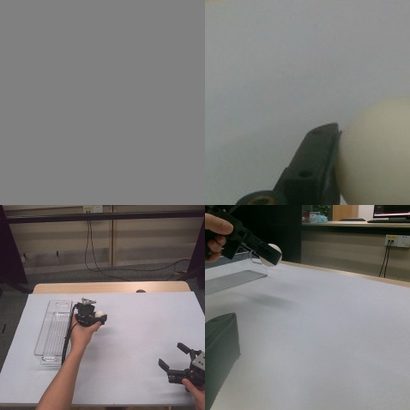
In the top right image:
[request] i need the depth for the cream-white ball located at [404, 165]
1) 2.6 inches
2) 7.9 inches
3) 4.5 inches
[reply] 1
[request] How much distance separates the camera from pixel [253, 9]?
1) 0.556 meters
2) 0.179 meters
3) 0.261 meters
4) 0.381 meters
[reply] 3
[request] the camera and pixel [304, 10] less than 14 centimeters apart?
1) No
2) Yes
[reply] 1
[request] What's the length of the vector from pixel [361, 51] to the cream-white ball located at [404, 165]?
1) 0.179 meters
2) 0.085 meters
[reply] 1
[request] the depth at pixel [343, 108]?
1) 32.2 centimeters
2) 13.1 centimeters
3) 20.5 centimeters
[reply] 3
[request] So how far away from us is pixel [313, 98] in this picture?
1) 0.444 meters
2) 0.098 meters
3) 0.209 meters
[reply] 3
